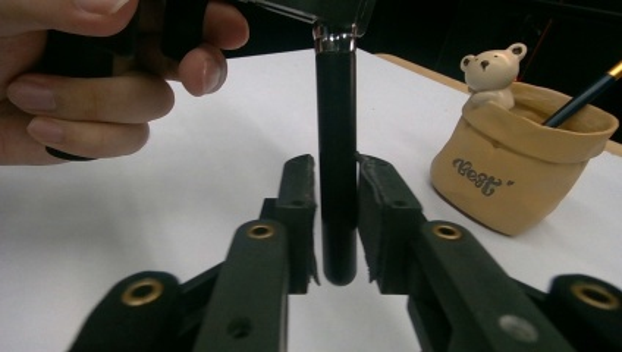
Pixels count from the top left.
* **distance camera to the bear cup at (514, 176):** 18.4 centimetres
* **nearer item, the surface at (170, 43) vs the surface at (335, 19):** the surface at (335, 19)
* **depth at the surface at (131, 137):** 14.2 centimetres
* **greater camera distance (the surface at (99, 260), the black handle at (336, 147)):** the surface at (99, 260)
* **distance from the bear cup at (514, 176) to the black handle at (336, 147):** 14.8 centimetres
